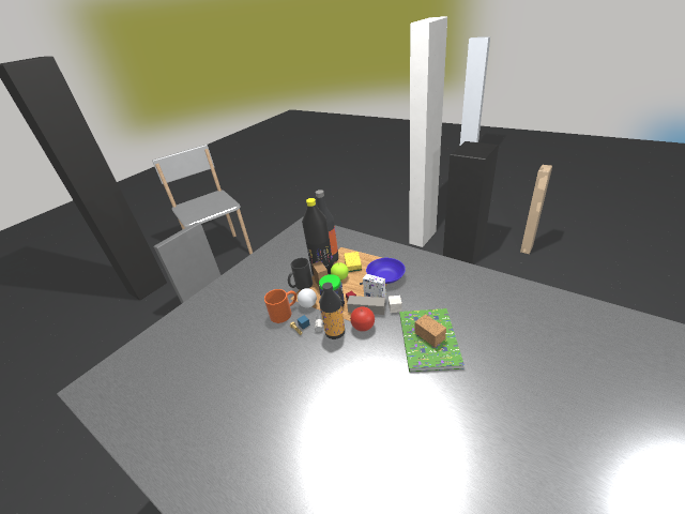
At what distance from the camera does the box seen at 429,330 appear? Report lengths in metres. Along the camera's viewing axis, the box seen at 429,330 is 1.06 meters out.
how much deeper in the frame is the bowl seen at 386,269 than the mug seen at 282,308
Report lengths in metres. The bowl seen at 386,269 is more remote from the camera than the mug seen at 282,308 by 0.19 meters.
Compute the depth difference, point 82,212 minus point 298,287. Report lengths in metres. Subtracting the depth of point 298,287 from that of point 82,212 gives 1.02 meters.
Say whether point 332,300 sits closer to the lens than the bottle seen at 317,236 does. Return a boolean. True
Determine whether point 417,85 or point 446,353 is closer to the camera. Of point 417,85 and point 446,353, nearest the camera position is point 446,353.
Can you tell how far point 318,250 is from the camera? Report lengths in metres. Along the camera's viewing axis, point 318,250 is 1.33 meters out.
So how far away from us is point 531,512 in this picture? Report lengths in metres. The image puts point 531,512 at a depth of 0.73 meters.
